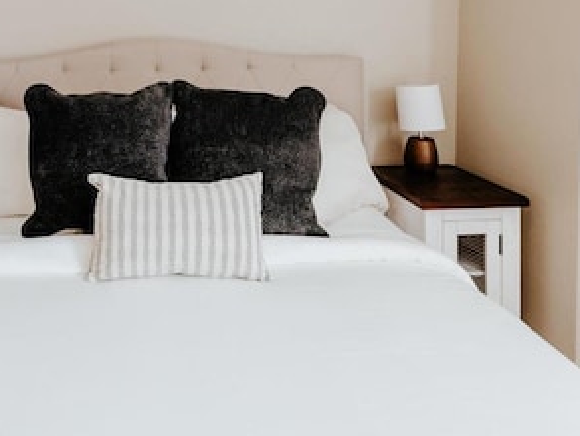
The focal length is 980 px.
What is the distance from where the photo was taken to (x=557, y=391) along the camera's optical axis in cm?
180

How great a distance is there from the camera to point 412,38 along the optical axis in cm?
395

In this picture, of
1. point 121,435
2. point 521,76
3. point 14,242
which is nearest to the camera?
point 121,435

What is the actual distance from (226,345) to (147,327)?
0.21m

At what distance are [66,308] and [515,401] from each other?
1058 mm

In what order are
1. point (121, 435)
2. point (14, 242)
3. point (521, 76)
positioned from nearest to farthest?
point (121, 435), point (14, 242), point (521, 76)

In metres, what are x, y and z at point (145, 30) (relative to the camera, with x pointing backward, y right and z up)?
(-3.78, -0.56, 0.73)

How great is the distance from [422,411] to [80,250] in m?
1.28

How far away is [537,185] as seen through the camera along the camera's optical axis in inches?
133

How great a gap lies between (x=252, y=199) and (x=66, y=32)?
1.46 metres

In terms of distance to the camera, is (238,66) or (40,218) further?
(238,66)

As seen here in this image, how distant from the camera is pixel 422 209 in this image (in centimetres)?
326

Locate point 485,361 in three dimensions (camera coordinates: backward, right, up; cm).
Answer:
(-196, 38, -28)

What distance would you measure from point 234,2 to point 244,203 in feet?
4.64

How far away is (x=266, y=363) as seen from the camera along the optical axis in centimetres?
192

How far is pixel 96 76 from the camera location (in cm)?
364

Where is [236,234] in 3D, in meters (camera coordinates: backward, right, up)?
(-2.58, -0.14, -0.04)

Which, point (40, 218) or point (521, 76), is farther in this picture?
point (521, 76)

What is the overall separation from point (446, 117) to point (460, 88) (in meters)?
0.13

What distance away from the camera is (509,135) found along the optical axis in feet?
11.7

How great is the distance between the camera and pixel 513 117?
3.53 metres

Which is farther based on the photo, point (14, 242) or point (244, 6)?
point (244, 6)

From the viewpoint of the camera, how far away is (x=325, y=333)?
2.12m
